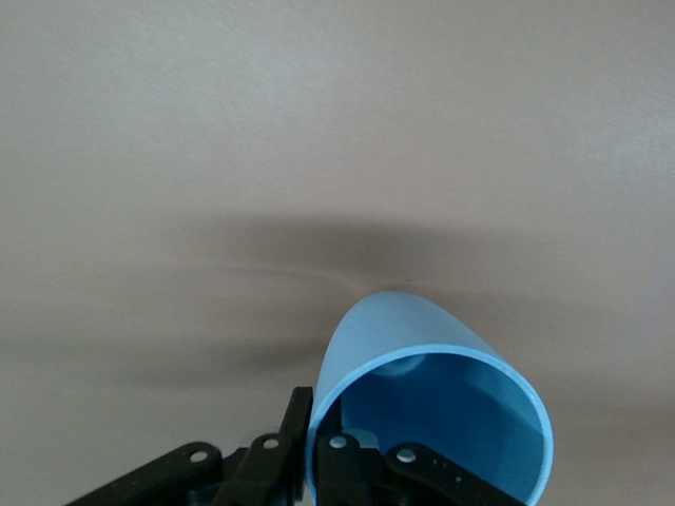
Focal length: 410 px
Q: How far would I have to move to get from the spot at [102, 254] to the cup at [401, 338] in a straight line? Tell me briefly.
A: 17.9 cm
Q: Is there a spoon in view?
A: No, there is no spoon in view.
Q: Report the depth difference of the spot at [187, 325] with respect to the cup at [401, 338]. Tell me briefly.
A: Looks like 10.7 cm.
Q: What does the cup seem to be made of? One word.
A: Plastic
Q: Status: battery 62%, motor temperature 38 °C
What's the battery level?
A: It's at 62%.
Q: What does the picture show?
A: A black gripper is holding a light blue cup by its rim above a plain, pale surface.
